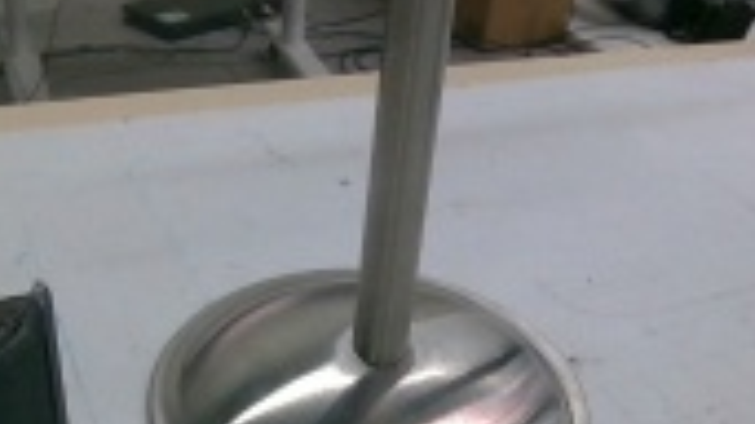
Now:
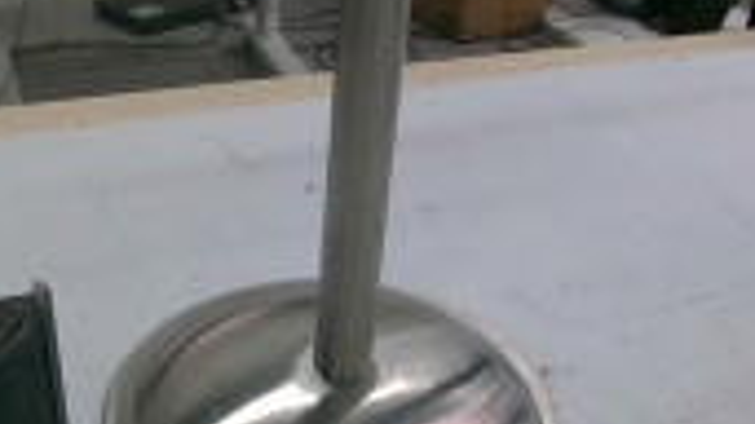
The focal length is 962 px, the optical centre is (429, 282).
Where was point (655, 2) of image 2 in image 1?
[678, 14]
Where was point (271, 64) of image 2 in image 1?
[295, 69]
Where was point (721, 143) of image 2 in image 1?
[746, 147]
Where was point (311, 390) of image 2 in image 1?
[349, 372]
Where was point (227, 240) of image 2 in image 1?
[265, 231]
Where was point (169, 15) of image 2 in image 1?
[196, 20]
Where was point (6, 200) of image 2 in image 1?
[53, 190]
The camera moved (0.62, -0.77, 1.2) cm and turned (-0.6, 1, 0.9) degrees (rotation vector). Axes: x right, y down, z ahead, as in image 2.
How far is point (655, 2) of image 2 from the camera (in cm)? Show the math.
In image 1: (678, 14)
Lens distortion: small
With the camera's turn undone = (678, 14) rotated by (0.6, -1, -0.9) degrees = (657, 1)
Shift in x = 657 - 655 = 2 px, too small to triangulate
Depth by eye ~ 259.6 cm
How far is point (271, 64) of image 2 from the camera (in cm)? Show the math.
In image 1: (295, 69)
Lens distortion: small
With the camera's turn undone = (295, 69) rotated by (0.6, -1, -0.9) degrees = (274, 60)
Shift in y = 60 - 64 = -4 px, too small to triangulate
Depth by eye ~ 210.7 cm
